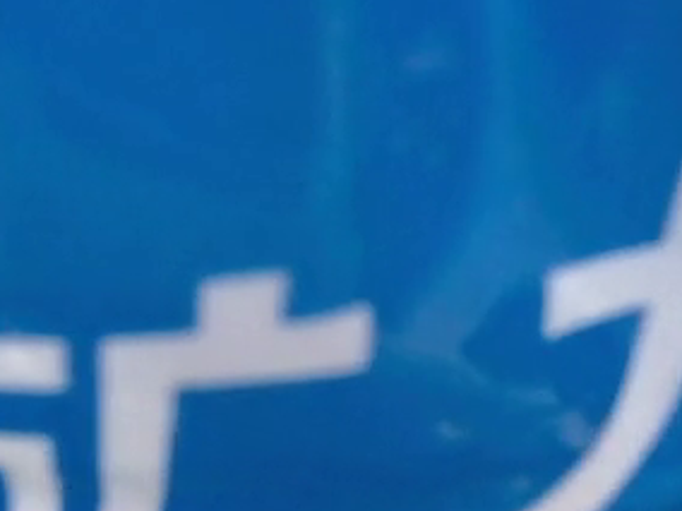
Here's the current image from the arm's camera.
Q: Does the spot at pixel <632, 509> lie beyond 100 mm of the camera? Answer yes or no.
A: No.
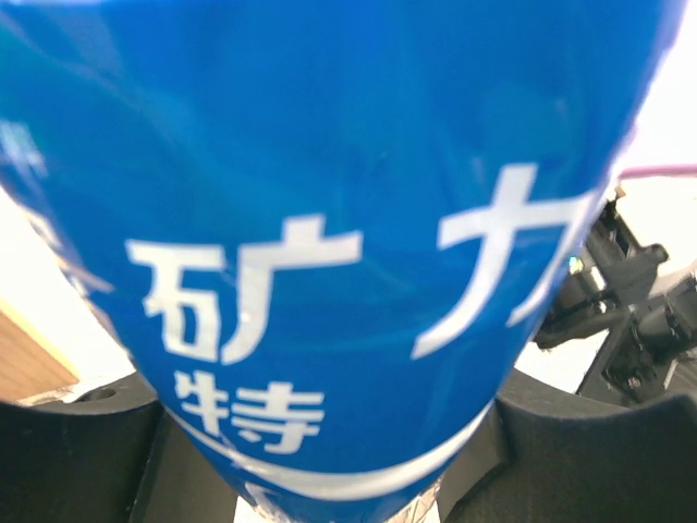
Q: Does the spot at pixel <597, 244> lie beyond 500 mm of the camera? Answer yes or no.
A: No.
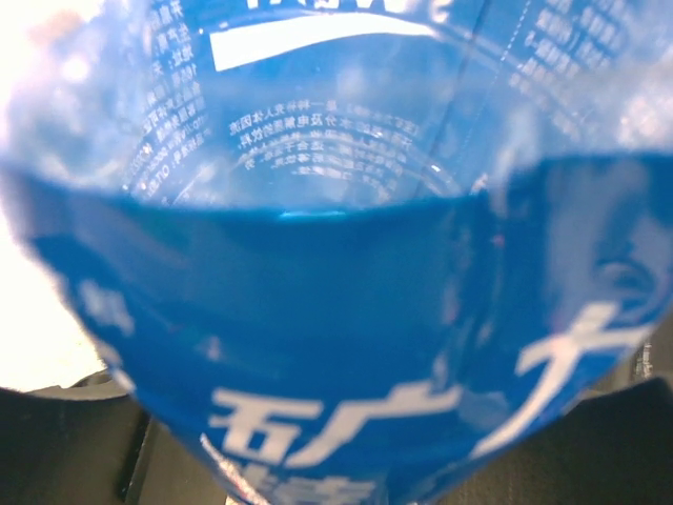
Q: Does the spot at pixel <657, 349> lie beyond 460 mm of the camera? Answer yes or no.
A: No.
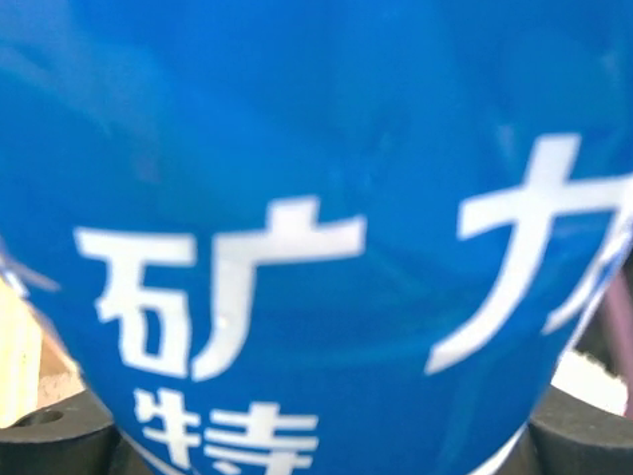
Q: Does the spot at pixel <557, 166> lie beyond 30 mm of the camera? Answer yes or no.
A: Yes.
